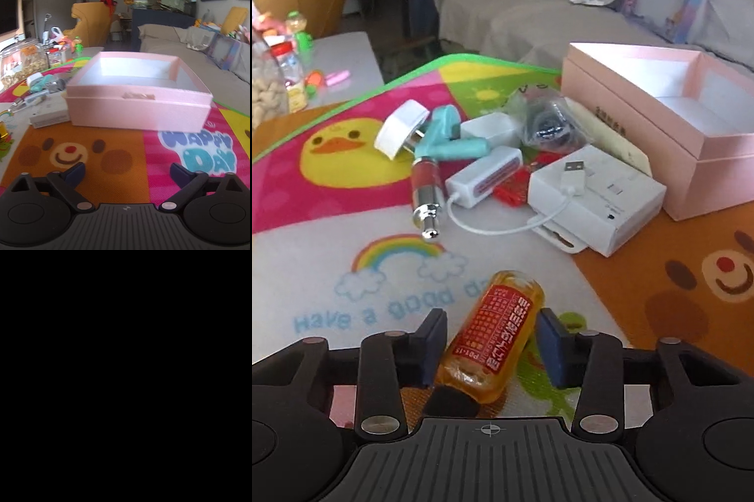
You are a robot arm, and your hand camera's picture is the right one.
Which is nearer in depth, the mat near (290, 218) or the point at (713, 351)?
The point at (713, 351)

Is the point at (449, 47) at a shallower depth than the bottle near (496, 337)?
Nope

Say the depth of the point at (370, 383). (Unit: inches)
2.9 inches

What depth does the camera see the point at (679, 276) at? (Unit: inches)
8.3 inches

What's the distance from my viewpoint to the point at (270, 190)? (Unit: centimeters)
24.4 centimeters

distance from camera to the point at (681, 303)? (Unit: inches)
7.7 inches

